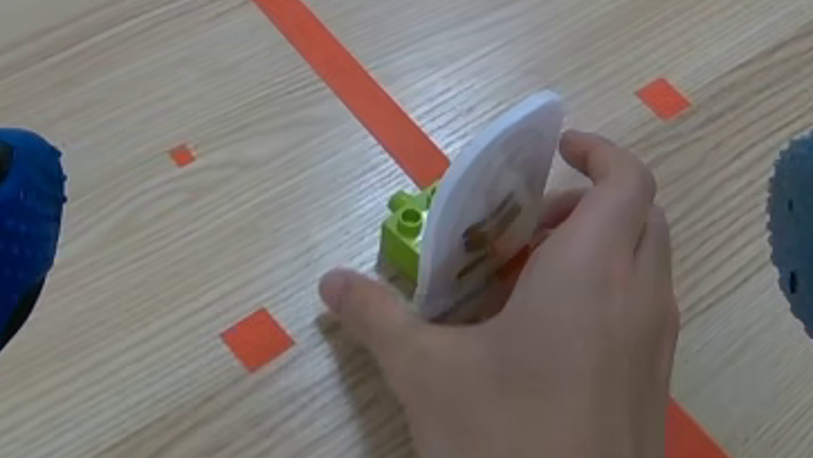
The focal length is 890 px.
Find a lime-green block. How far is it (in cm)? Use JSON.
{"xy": [403, 227], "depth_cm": 32.6}
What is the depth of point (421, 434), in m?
0.256
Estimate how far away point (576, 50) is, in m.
0.420
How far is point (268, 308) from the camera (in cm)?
32.8
